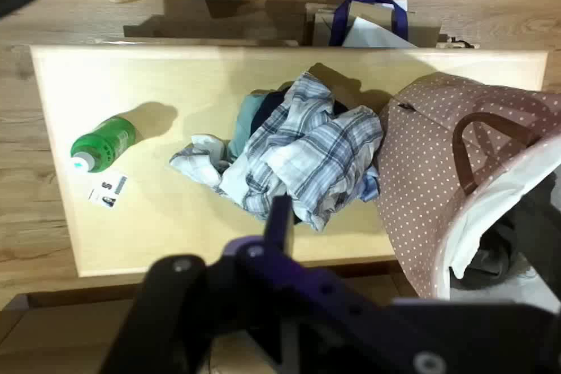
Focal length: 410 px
* **the small card at (109, 181) span across (mm):** 57
* **deeper of the bag at (481, 137) and the green bottle at (99, 146):** green bottle
* **the green bottle at (99, 146) ↔ the bag at (481, 137) distance (mm):** 608
